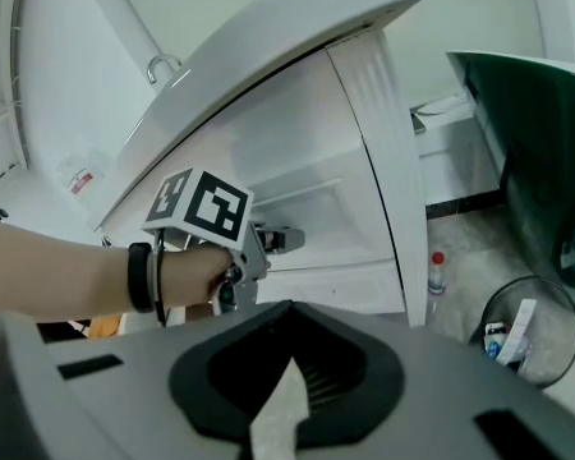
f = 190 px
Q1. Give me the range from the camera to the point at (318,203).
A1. 24.1 cm

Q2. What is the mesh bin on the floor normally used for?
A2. It is normally used for holding trash.

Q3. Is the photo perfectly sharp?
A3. No, it looks somewhat soft, and the part of the device closest to the camera is blurry.

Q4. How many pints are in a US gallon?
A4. Eight pints

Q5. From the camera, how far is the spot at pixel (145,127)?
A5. 17.5 cm

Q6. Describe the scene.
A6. A wide-angle, tilted view shows a person's arm holding a gripper device with a cube of black-and-white square patterns on it, in front of white furniture. On the right, a small bottle with a red cap and a round bin stand on a grey floor beside a dark green object. Part of a grey and black device fills the bottom of the view.

